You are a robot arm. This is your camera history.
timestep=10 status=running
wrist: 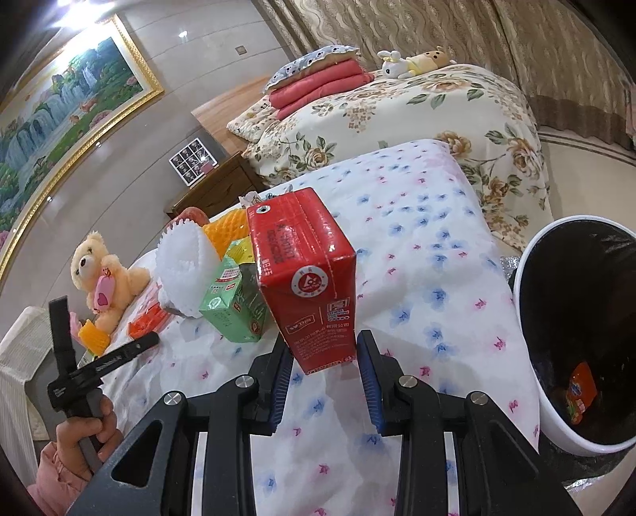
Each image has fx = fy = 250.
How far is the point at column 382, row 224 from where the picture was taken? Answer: 8.4 inches
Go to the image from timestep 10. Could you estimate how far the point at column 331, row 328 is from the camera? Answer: 3.8 inches
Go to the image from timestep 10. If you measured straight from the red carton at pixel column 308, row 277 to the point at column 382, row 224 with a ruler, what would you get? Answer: 6.2 inches
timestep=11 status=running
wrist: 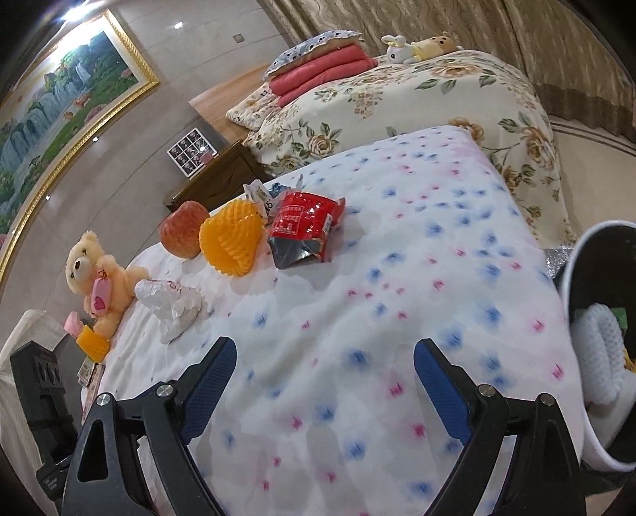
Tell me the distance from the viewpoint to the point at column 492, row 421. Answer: 2.0 inches
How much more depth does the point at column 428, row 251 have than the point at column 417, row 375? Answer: 1.7 inches
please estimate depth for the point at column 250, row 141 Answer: 49.0 inches
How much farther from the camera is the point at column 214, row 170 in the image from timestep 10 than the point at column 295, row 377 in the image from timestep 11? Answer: 42.1 inches
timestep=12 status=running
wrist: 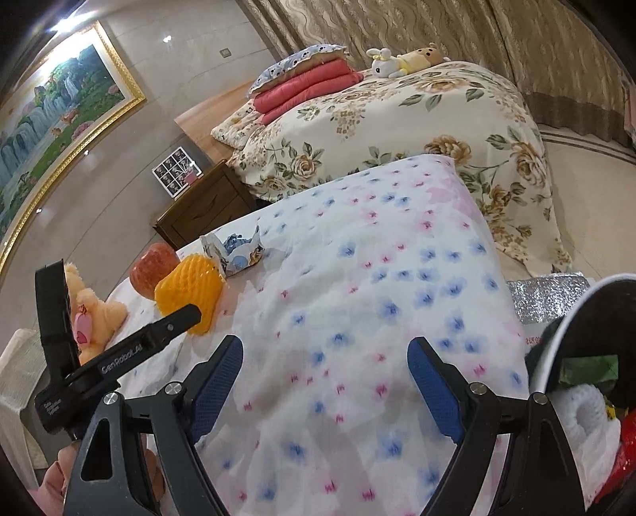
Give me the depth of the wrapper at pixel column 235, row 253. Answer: 9.1 inches
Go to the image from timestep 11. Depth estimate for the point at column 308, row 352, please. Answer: 6.0 inches
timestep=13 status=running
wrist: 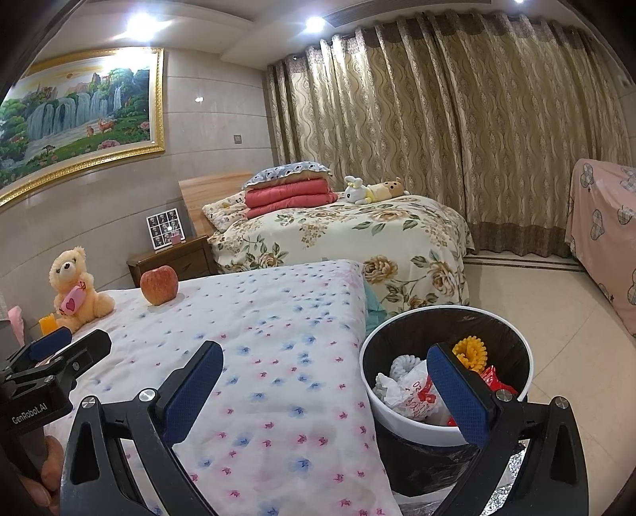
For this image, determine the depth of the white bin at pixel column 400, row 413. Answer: 7.3 inches
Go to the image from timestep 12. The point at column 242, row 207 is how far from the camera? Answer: 53.3 inches
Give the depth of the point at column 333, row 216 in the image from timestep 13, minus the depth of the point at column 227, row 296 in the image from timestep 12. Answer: 37.1 inches
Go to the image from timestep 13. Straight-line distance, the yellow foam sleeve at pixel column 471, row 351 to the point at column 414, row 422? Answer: 5.4 inches
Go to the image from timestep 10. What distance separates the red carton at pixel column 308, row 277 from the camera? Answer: 2.9 inches
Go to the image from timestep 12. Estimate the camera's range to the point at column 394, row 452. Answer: 3.7 inches
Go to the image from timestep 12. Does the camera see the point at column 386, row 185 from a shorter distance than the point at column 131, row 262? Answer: yes
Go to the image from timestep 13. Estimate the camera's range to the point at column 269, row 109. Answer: 89.5 inches
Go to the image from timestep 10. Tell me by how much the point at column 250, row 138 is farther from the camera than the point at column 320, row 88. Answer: 13.1 inches
